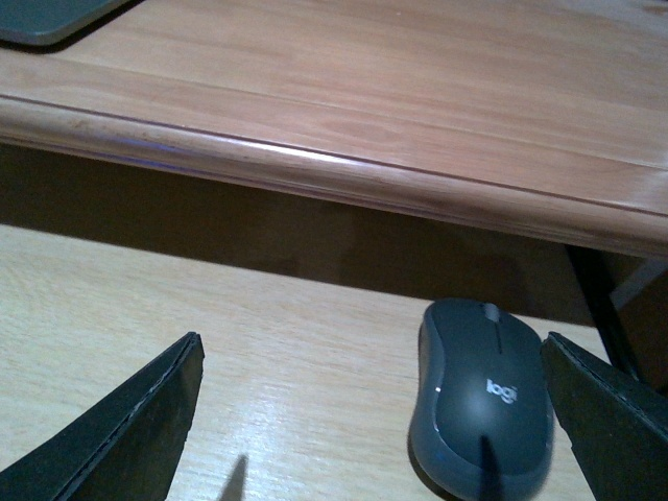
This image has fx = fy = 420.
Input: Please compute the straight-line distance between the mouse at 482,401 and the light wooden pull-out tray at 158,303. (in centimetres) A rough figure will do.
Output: 16
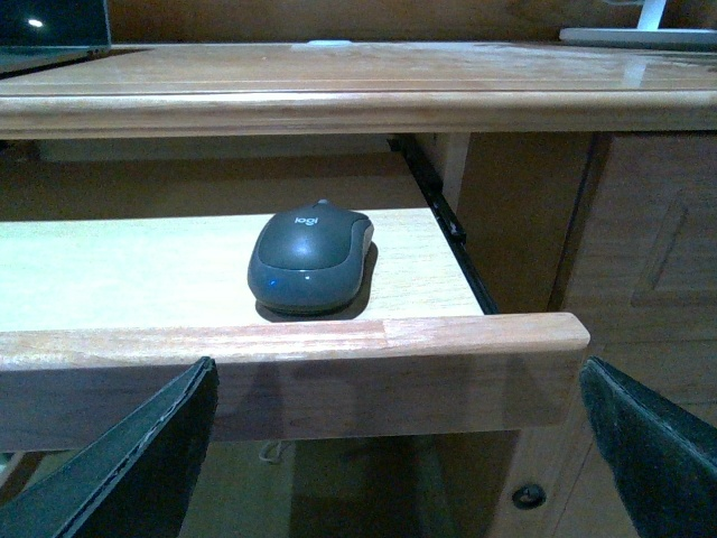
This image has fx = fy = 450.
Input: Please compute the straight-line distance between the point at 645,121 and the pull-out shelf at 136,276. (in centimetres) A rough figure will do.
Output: 35
